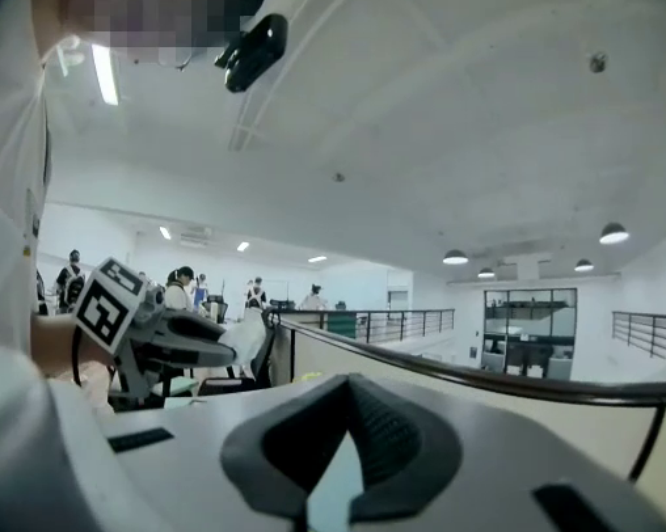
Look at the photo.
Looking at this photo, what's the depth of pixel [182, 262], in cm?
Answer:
Depth: 557.4 cm.
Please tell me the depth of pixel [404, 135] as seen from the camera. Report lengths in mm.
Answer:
Depth: 2491 mm.
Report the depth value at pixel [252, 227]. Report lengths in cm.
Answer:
Close to 304.7 cm.
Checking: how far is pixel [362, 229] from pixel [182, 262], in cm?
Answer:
It comes to 563.9 cm.
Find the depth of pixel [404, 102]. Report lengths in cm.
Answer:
199.4 cm or so.
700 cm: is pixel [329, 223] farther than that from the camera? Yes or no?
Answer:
No
